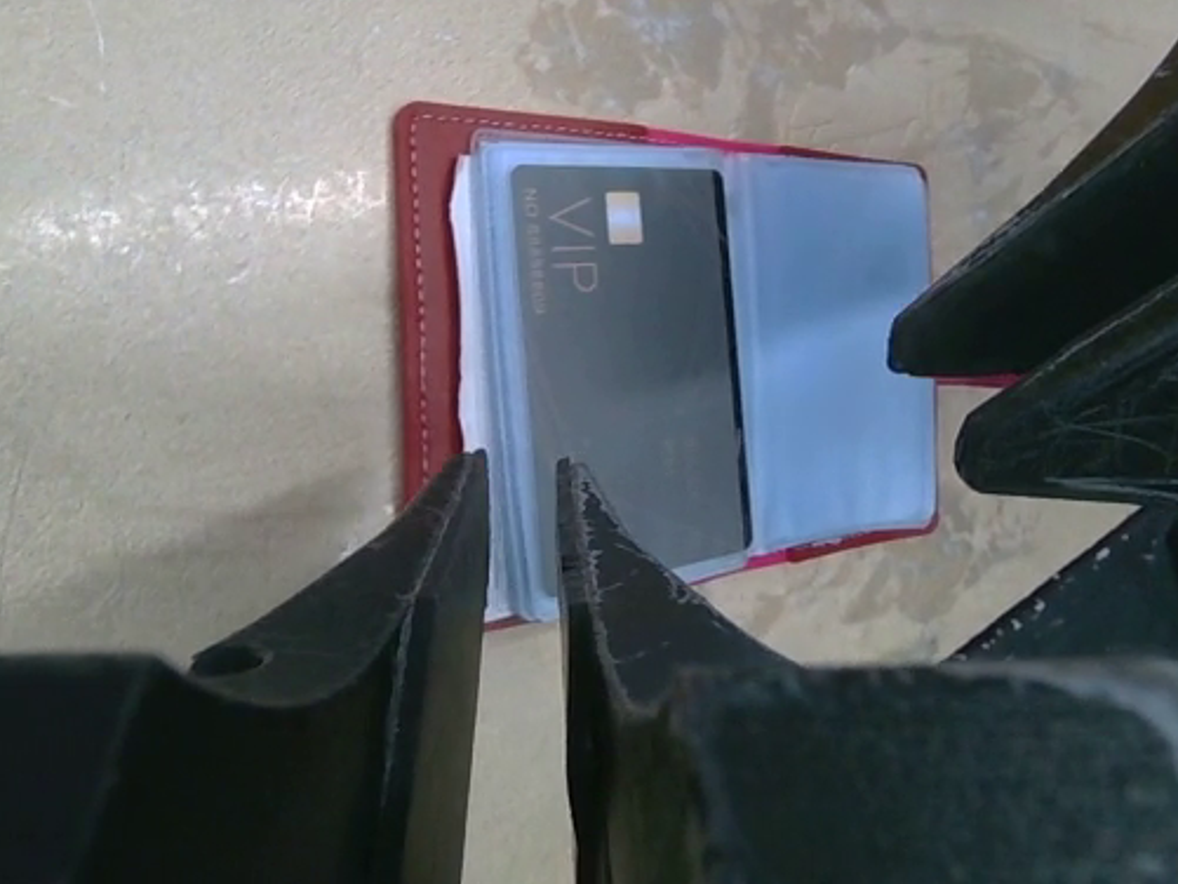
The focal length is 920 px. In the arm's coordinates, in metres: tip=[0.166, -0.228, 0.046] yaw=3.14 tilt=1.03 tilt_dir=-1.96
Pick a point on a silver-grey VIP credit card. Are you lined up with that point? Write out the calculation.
Silver-grey VIP credit card: pixel (626, 280)
Going straight down, the gripper lands at: (427, 467)
Offset right in the image ~ 0.038 m
Offset up in the image ~ 0.038 m
Image right, in the arm's axes = (cos(yaw), sin(yaw)) = (cos(3.14), sin(3.14)) = (-1.000, 0.002)
Image up, in the arm's axes = (-sin(yaw), cos(yaw)) = (-0.002, -1.000)
Move = offset right * image right + offset up * image up = 0.038 * (-1.000, 0.002) + 0.038 * (-0.002, -1.000) = (-0.038, -0.038) m
New position = tip + move = (0.166, -0.228) + (-0.038, -0.038) = (0.128, -0.266) m
Length of the move = sqrt((-0.038)**2 + (-0.038)**2) = 0.054 m
Lined up (within 0.02 m)? 0.054 >= 0.02, so no
